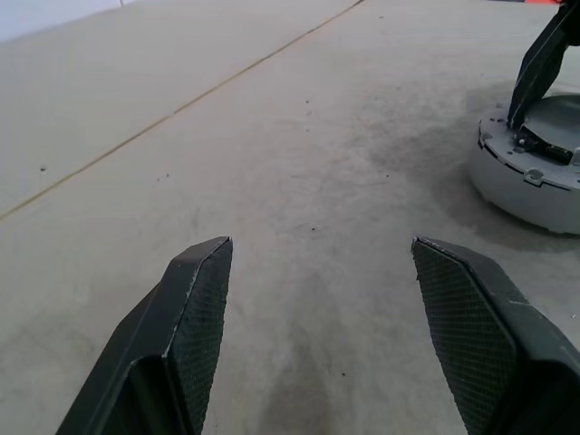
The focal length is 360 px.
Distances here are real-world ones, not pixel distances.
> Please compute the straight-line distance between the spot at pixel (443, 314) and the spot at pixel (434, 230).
9.9 centimetres
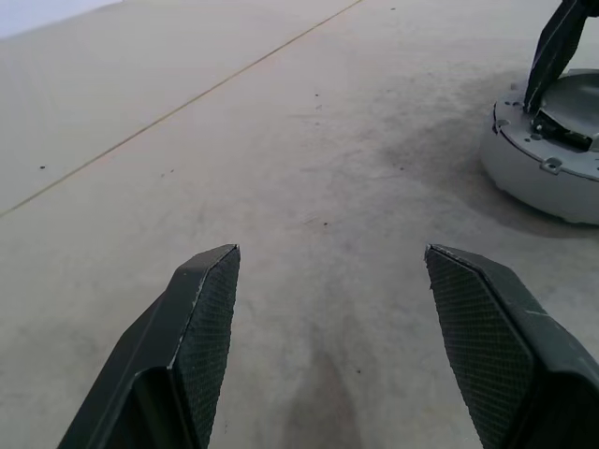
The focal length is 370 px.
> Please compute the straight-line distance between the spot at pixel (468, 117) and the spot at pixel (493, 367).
21.8 centimetres
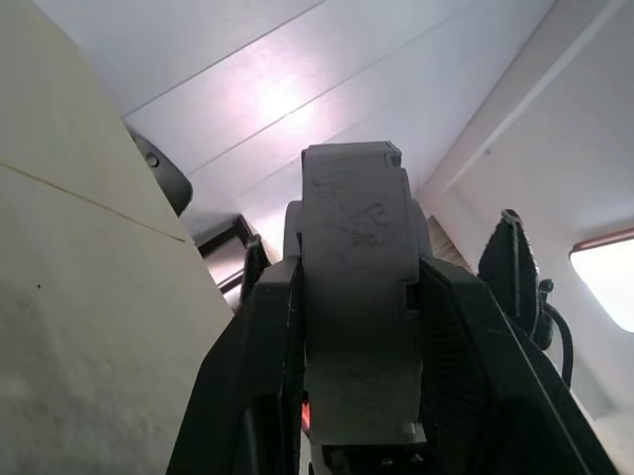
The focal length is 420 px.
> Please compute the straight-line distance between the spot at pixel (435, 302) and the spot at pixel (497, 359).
1.9 centimetres
